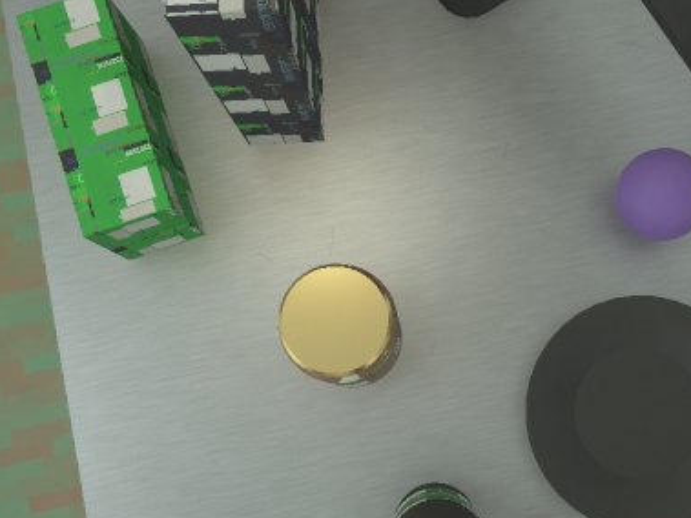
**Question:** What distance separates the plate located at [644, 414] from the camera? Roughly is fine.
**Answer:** about 619 mm

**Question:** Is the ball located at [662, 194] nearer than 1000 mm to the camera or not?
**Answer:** yes

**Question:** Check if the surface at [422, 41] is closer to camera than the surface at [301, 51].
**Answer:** no

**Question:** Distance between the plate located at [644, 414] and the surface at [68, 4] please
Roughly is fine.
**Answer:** about 482 mm

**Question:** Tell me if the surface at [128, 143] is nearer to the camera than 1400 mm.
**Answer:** yes

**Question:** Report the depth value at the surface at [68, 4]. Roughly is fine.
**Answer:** about 611 mm

